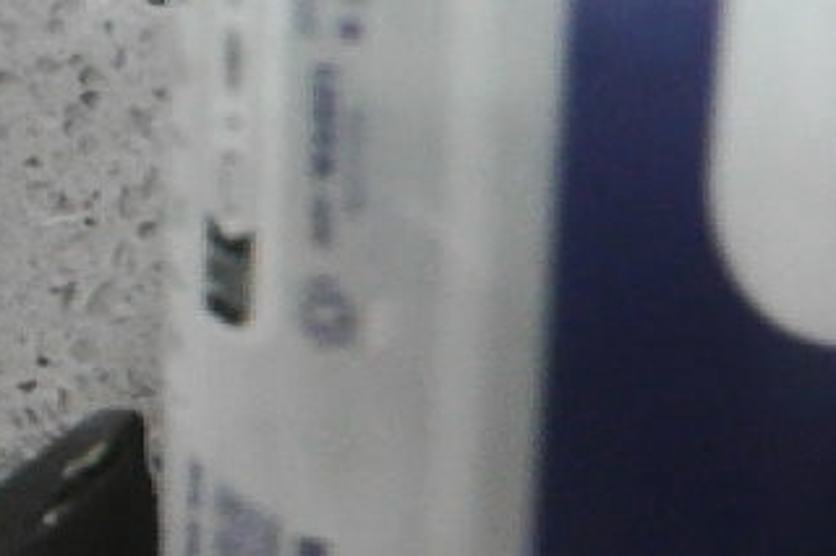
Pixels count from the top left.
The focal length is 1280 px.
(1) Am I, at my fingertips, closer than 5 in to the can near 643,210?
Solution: Yes
